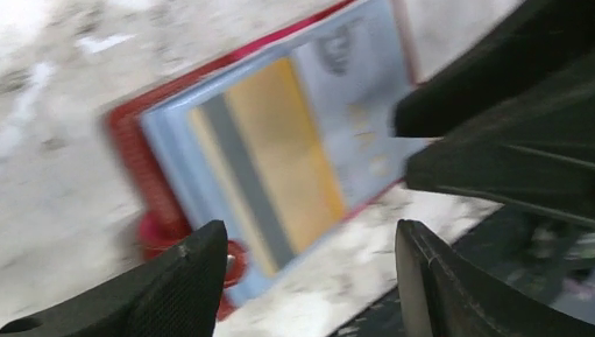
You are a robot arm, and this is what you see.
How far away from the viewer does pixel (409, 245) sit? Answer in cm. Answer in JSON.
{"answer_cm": 12.4}
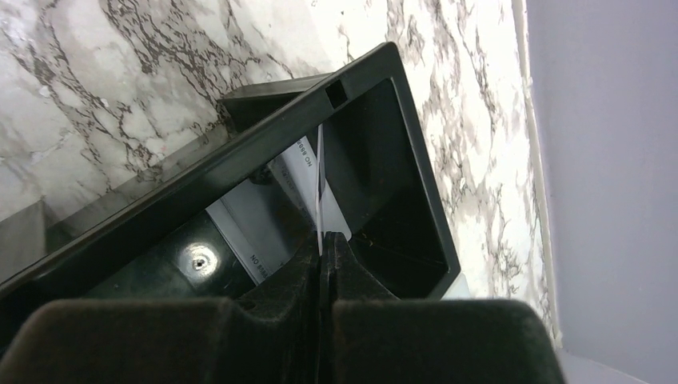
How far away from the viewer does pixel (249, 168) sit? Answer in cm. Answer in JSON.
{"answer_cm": 9.2}
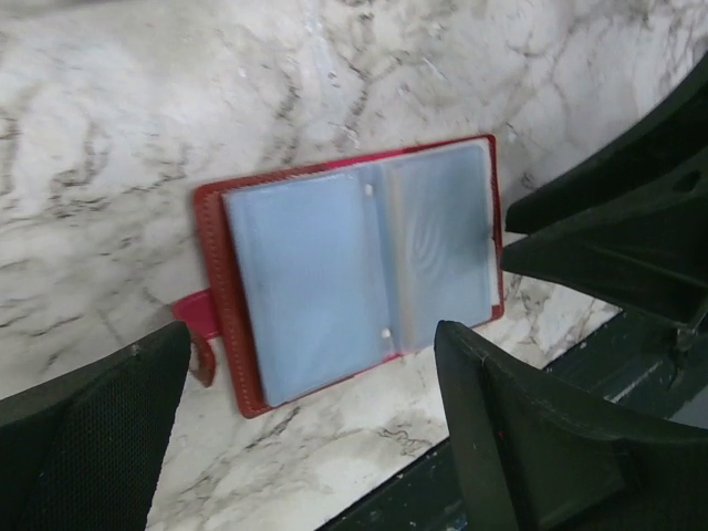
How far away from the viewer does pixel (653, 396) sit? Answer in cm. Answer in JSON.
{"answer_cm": 39.3}
